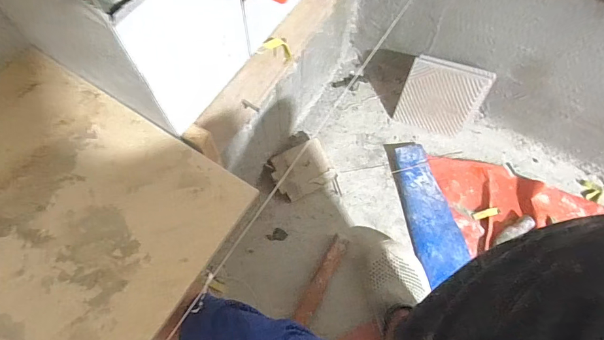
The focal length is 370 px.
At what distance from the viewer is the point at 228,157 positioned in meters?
0.58

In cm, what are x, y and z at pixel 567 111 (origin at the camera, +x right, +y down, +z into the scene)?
(49.4, -10.9, 68.4)

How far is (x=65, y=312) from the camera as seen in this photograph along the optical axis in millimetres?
308

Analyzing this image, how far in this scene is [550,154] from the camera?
77.9 centimetres

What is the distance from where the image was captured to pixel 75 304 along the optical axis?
0.31 m

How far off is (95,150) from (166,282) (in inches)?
5.81

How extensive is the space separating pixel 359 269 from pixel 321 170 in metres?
0.21

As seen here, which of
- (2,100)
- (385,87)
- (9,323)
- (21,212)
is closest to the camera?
(9,323)

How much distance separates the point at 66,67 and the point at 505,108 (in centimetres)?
76.1

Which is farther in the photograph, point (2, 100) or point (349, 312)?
point (349, 312)

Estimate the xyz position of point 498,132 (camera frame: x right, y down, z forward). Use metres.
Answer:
(0.425, -0.081, 0.794)

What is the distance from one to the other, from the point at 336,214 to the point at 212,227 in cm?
42.6

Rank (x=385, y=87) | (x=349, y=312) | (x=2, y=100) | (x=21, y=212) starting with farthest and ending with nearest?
(x=385, y=87) → (x=349, y=312) → (x=2, y=100) → (x=21, y=212)

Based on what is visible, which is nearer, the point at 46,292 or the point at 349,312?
the point at 46,292

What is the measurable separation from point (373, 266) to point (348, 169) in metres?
0.21

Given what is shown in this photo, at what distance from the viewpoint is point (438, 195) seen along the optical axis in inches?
28.76

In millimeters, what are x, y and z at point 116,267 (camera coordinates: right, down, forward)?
(-163, 86, 323)

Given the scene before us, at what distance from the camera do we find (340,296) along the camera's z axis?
68.2cm

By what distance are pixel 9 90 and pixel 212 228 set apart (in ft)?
0.85

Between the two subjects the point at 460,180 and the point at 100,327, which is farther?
the point at 460,180

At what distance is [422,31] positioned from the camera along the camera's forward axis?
2.355 feet

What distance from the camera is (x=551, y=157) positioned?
0.78m

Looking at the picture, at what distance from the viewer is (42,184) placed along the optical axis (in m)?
0.34
